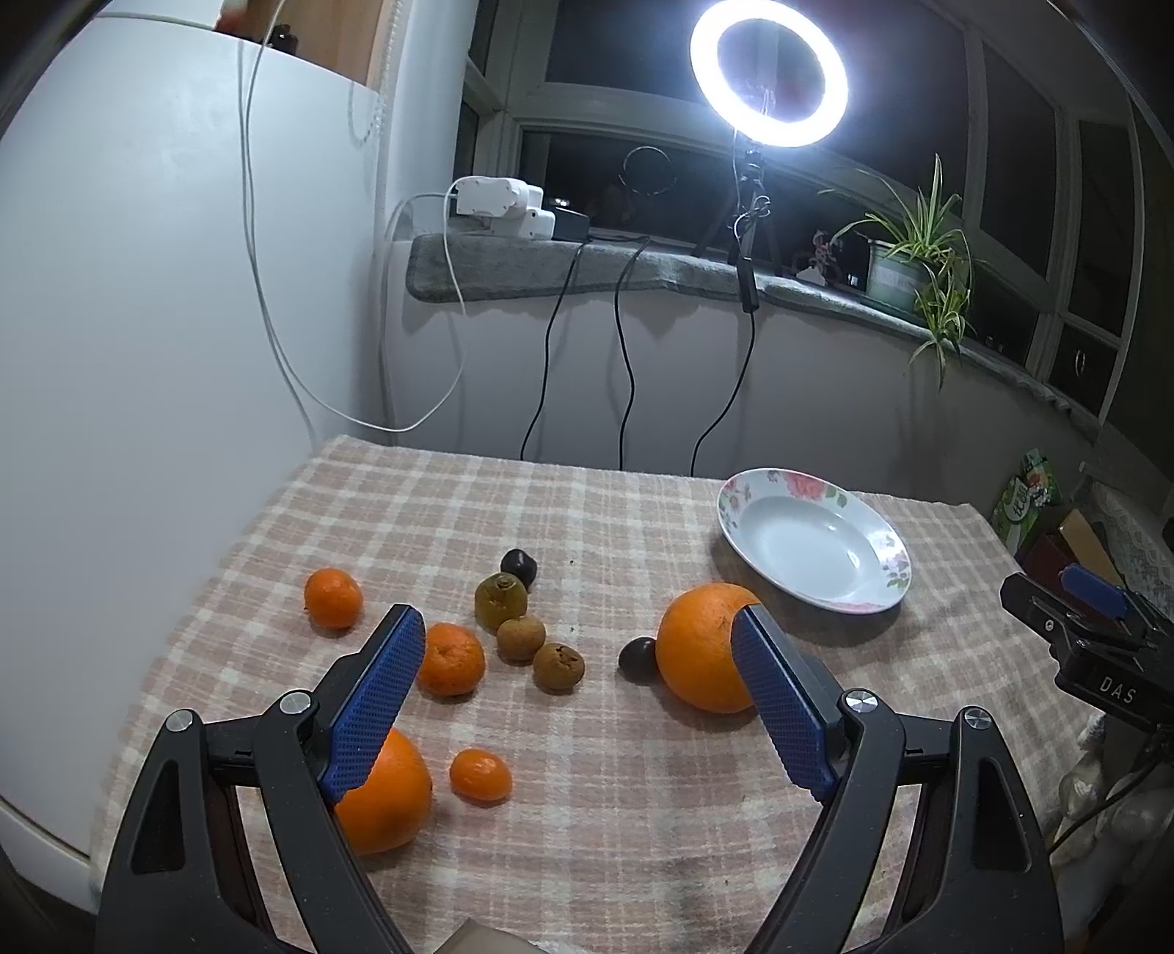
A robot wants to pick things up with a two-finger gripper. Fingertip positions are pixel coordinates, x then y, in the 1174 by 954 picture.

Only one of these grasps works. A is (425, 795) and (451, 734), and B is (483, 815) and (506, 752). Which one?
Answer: B

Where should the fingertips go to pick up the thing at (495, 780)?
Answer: [[475, 820], [492, 739]]

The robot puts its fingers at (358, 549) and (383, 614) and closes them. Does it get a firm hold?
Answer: No

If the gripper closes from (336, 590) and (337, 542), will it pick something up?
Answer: No

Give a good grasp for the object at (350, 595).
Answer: [[299, 651], [371, 568]]

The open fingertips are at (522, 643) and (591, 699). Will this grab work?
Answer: No

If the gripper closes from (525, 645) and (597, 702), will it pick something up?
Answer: No

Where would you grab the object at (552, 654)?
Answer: [[531, 707], [585, 643]]

